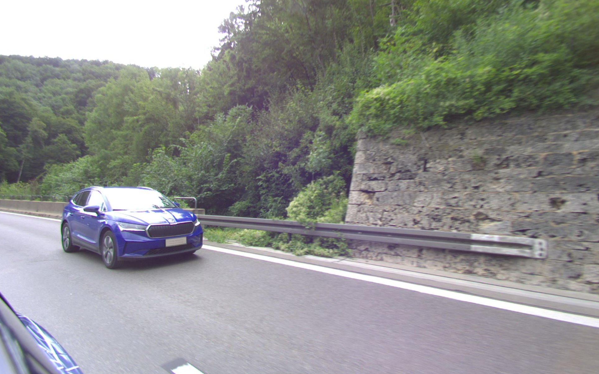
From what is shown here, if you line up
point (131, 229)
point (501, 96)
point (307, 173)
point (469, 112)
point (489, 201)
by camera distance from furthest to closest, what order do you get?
point (307, 173), point (131, 229), point (469, 112), point (501, 96), point (489, 201)

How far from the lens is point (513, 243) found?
5.12 metres

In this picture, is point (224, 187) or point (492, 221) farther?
point (224, 187)

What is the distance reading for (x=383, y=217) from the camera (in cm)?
676

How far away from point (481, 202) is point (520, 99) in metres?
1.98

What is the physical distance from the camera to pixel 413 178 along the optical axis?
6.67 metres

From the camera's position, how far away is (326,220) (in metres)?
8.63

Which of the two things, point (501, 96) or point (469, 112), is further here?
point (469, 112)

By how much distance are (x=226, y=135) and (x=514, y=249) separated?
1430 centimetres

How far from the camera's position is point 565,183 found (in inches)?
201

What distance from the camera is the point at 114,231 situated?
719cm

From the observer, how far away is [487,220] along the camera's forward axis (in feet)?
18.2

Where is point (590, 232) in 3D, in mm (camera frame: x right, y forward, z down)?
(4285, 4674, 645)

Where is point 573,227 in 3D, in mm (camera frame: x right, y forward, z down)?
(4136, 4792, 595)

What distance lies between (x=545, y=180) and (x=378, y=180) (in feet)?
9.84

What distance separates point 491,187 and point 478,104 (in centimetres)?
165

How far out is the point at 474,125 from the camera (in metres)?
6.27

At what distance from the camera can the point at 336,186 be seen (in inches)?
386

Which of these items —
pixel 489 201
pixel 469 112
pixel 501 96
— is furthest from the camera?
pixel 469 112

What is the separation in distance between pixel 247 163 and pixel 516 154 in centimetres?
1211

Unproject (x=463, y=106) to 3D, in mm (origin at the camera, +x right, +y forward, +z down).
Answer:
(3323, 6377, -1582)

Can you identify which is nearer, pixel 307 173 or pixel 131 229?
pixel 131 229

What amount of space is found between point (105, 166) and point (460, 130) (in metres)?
38.4
